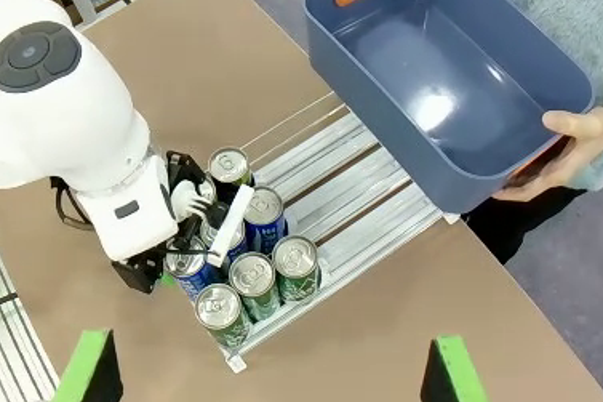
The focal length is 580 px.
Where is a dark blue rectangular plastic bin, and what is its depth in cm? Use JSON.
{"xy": [451, 77], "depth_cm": 62.5}
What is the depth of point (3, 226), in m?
0.859
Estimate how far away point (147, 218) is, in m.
0.476
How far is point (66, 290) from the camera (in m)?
0.802
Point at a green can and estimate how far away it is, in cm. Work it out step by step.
Pixel: (253, 276)
Edges: (240, 295), (274, 274)
Apparent span = sqrt((274 - 240)^2 + (295 - 274)^2) = 40 px
Actual span: about 4.5 cm
Depth = focal length * actual span / apparent span = 580 * 4.5 / 40 = 65.2 cm
